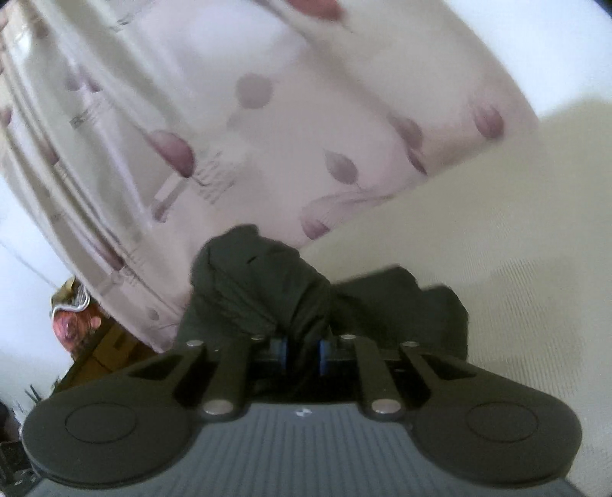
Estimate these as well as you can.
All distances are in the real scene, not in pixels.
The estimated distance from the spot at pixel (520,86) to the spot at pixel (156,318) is 143.9 cm.
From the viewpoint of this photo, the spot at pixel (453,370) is 6.8 cm away.
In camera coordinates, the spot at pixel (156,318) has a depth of 115.4 cm.
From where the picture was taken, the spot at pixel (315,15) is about 33.2 cm away.
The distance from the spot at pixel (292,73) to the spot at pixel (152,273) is 70.8 cm.
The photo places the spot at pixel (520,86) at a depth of 31.8 cm.
